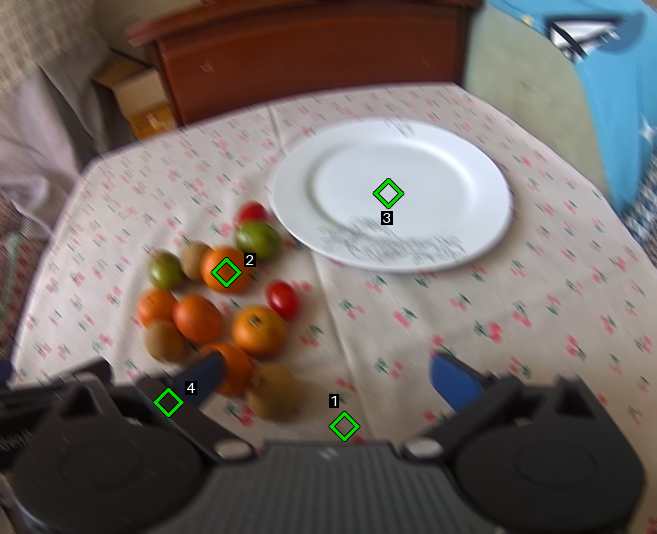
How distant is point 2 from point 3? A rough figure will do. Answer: 15 cm.
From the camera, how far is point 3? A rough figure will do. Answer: 26 cm.
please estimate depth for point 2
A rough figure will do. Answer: 20 cm.
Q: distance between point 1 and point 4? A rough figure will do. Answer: 11 cm.
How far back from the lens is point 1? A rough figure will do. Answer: 15 cm.
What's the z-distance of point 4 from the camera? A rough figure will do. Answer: 7 cm.
